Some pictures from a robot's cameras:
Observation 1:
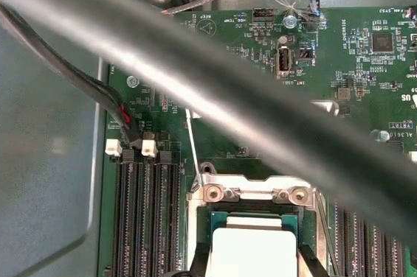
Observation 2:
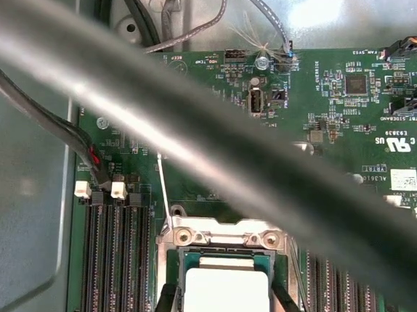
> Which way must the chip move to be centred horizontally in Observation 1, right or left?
left
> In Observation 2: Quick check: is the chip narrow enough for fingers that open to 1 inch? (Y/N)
Y
